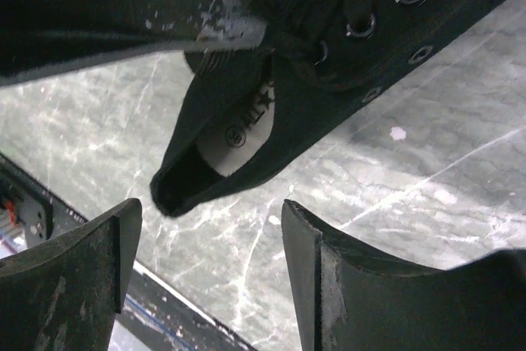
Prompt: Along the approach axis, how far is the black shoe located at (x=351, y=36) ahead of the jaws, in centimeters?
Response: Counting only the direction the gripper points, the black shoe located at (x=351, y=36) is ahead of the jaw tips by 1.9 cm.

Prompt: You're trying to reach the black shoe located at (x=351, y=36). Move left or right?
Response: From the hand's current position, the black shoe located at (x=351, y=36) is to the right.

